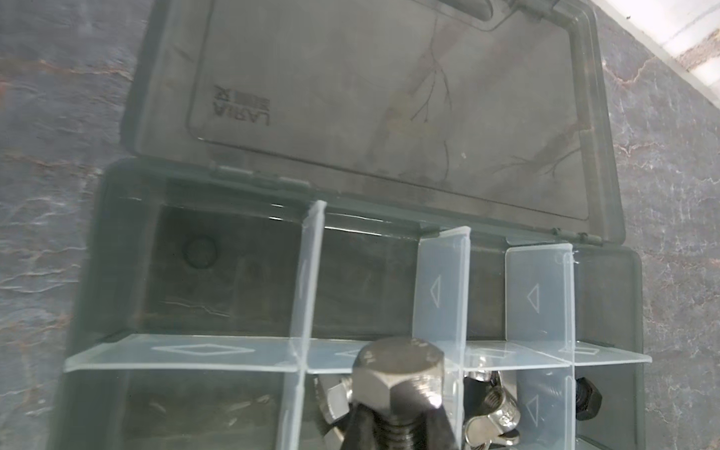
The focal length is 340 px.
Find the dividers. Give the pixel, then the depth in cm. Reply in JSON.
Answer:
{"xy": [304, 289], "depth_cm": 14.6}

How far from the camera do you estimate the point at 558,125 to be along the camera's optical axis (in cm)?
25.8

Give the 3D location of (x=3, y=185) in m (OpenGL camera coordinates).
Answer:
(-0.150, 0.015, -0.163)

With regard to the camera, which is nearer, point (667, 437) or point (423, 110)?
point (423, 110)

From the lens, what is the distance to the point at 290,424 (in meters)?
0.136

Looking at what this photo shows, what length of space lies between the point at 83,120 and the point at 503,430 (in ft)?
0.877

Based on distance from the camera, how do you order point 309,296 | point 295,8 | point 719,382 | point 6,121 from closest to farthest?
1. point 309,296
2. point 6,121
3. point 295,8
4. point 719,382

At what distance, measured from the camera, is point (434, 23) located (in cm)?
23.3

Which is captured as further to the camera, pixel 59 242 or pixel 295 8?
pixel 295 8

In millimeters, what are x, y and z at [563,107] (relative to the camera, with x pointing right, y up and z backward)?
(171, 93, -262)

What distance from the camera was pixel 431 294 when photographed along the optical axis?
0.184 metres

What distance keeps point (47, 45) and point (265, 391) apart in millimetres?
183

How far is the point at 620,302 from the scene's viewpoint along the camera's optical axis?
21.1cm

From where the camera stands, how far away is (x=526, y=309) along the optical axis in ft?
0.667

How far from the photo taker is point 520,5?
0.853ft

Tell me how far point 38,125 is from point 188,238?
3.00 inches

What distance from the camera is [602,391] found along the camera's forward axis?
216mm

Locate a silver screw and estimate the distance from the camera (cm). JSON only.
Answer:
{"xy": [400, 380], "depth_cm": 8.0}

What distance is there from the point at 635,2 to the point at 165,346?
49.0 cm
